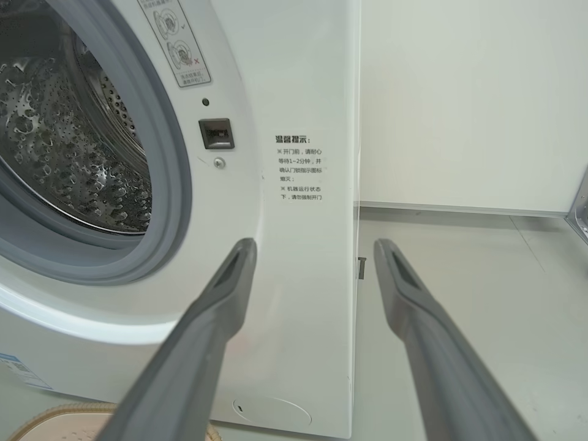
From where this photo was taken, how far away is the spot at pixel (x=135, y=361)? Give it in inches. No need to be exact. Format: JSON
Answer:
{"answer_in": 14}
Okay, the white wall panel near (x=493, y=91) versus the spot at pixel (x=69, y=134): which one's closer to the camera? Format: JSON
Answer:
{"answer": "spot at pixel (x=69, y=134)"}
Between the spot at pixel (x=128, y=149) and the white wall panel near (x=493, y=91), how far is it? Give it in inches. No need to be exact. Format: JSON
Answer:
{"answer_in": 31}
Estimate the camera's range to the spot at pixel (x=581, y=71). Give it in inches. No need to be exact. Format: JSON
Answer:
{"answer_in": 22}
